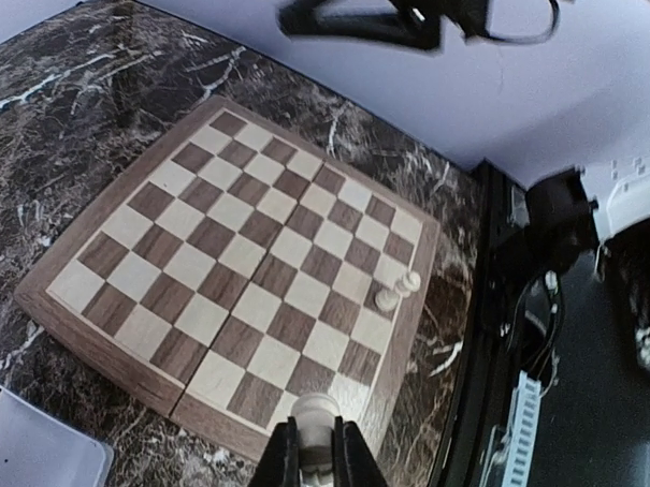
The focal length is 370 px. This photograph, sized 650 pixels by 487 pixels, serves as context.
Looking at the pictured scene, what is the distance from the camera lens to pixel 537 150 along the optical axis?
1.683 ft

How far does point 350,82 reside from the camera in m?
0.545

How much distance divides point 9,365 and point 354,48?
560 millimetres

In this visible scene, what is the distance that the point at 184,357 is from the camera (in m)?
0.223

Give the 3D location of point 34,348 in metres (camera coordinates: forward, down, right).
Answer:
(0.202, 0.077, -0.209)

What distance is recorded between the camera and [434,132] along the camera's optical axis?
0.561 metres

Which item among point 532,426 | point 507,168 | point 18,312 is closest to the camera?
point 18,312

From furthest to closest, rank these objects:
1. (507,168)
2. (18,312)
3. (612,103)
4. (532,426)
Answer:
1. (507,168)
2. (612,103)
3. (532,426)
4. (18,312)

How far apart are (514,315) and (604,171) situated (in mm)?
190

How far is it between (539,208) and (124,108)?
450mm

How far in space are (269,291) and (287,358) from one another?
53mm

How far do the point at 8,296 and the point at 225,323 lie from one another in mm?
179

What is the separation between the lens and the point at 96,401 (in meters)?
0.204

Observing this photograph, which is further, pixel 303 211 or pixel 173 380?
pixel 303 211

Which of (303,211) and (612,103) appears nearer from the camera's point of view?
(303,211)

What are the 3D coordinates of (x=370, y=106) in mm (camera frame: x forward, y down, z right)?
(565, -220, 74)

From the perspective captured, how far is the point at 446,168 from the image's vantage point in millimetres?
495

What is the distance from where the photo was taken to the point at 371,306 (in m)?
0.301

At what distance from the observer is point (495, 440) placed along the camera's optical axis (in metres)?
0.299

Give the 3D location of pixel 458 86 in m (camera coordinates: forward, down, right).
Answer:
(0.490, -0.232, 0.199)

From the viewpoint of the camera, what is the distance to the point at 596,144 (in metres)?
0.461

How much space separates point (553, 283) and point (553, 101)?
0.868ft

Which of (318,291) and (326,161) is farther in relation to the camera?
(326,161)
